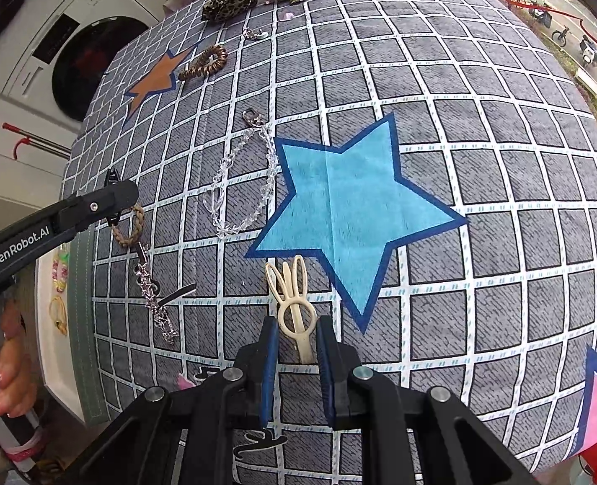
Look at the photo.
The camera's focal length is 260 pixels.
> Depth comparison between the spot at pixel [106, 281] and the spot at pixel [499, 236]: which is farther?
the spot at pixel [106, 281]
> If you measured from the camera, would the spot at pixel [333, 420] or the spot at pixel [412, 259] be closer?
the spot at pixel [333, 420]
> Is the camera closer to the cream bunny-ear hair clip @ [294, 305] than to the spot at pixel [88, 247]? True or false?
true
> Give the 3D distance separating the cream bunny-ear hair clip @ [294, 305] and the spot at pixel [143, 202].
189 millimeters
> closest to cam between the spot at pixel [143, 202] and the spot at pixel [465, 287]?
the spot at pixel [465, 287]
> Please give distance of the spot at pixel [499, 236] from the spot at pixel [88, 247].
389 millimeters
